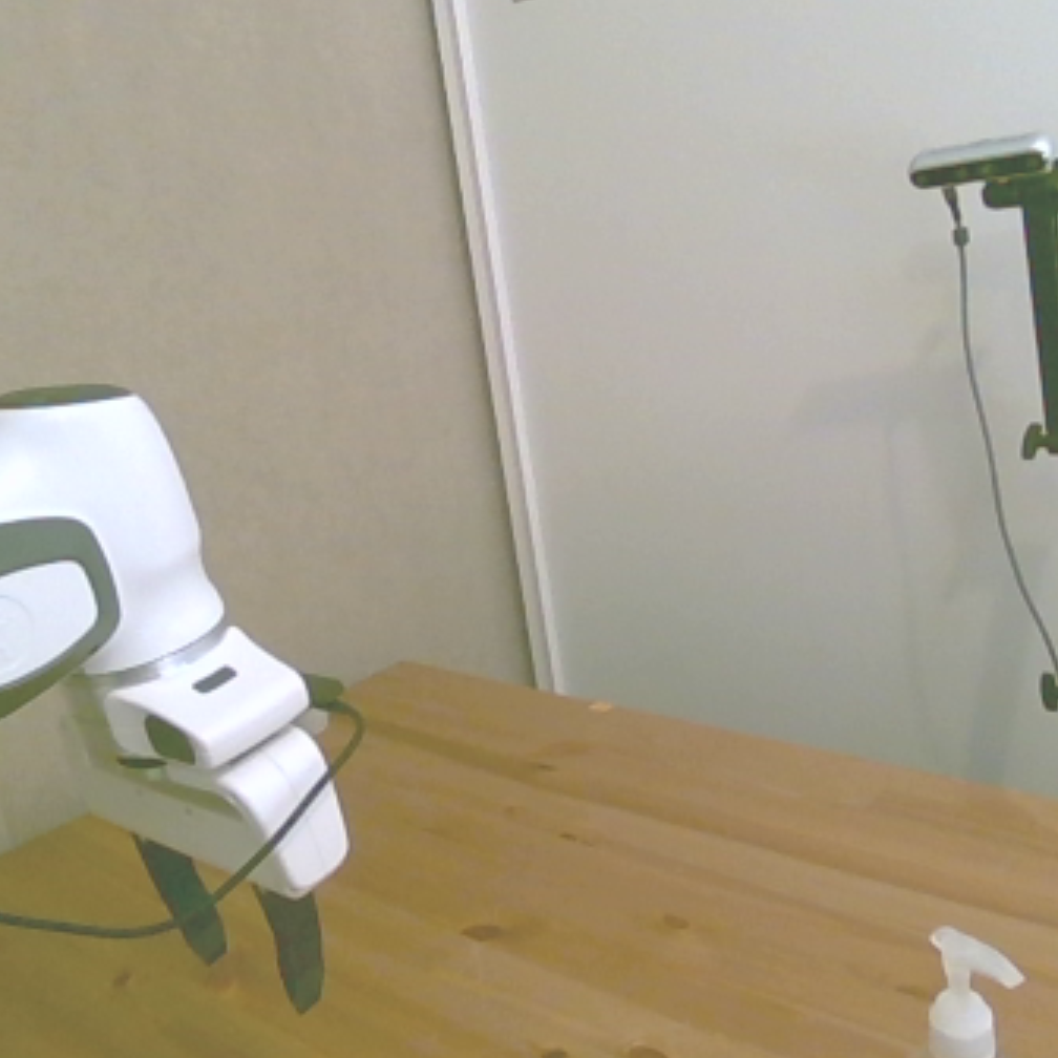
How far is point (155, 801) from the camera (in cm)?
65.8
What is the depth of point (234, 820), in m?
0.612
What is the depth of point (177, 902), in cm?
70.8
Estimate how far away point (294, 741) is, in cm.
60.4
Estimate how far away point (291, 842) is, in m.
0.592
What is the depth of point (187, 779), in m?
0.632
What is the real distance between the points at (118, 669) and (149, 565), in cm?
5.5
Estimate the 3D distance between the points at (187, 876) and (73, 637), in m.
0.226
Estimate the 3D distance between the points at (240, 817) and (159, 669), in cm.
8.3
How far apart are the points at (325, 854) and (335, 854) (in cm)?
0.6
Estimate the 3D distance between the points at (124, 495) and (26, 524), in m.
0.050
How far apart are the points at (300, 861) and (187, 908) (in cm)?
15.9
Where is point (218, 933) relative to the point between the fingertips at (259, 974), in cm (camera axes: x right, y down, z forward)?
-3.1, -1.5, 2.5
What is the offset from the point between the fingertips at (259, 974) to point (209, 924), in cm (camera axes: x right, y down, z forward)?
-3.4, -2.3, 1.9
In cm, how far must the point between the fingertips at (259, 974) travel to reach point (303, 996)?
4.9
